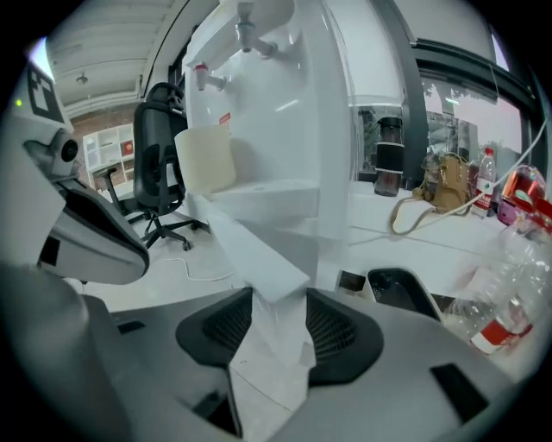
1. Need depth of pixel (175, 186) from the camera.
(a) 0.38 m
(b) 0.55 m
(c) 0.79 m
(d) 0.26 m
(c)
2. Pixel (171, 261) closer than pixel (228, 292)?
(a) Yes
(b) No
(b)
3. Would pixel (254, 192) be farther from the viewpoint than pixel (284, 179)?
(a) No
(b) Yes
(a)
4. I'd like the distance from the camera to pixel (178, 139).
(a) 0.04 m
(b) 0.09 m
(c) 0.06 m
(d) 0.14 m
(d)
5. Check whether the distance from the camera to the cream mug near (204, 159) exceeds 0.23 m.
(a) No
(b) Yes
(a)
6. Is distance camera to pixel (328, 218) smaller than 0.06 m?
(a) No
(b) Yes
(a)
